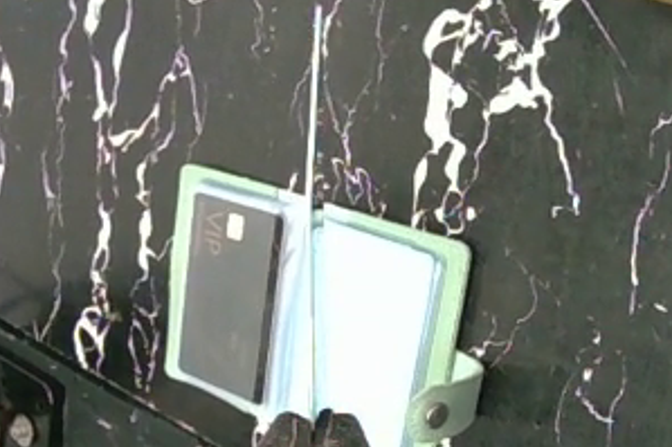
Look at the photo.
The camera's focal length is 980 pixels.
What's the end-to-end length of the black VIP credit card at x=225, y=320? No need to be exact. around 0.09 m
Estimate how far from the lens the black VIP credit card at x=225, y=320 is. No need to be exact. around 0.44 m
